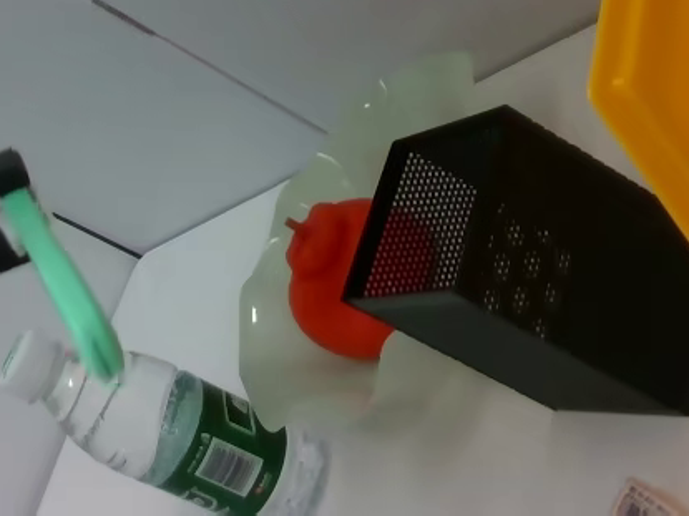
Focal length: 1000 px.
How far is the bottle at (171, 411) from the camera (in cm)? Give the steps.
Physical size ≈ 5.7 cm
Opposite edges: (139, 478), (190, 374)
Apparent size = sqrt((190 - 139)^2 + (478 - 374)^2) = 116 px
Depth = focal length * physical size / apparent size = 1000 * 5.7 / 116 = 49.1 cm
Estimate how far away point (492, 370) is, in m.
0.396
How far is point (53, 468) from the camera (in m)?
0.967
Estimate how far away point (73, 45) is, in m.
0.727
